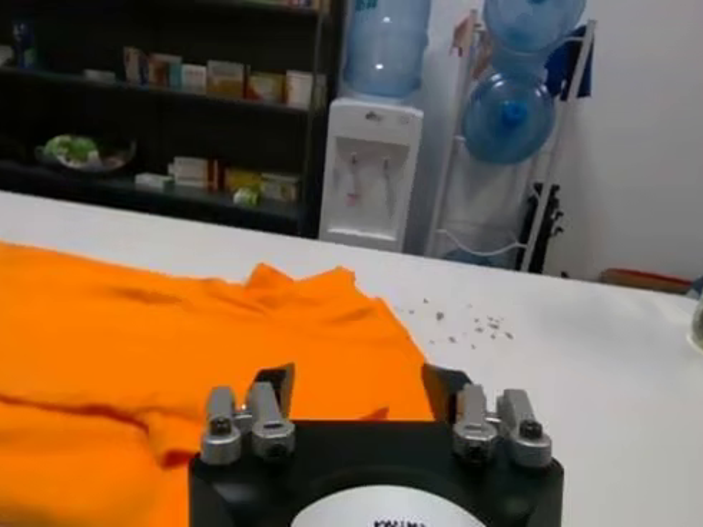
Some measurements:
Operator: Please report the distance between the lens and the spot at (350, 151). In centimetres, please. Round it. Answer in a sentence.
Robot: The spot at (350, 151) lies at roughly 153 cm from the camera.
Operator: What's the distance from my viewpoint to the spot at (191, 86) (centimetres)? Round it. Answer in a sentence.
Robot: Relative to the camera, the spot at (191, 86) sits at a depth of 179 cm.
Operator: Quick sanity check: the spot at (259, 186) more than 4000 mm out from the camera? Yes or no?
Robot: no
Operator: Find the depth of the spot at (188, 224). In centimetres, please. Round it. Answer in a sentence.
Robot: From the lens, the spot at (188, 224) is about 64 cm away.
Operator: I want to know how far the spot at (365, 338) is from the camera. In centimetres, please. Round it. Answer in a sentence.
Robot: From where the picture was taken, the spot at (365, 338) is about 43 cm away.
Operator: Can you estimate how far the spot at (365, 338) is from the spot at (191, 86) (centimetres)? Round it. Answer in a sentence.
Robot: The direct distance between the spot at (191, 86) and the spot at (365, 338) works out to 168 cm.
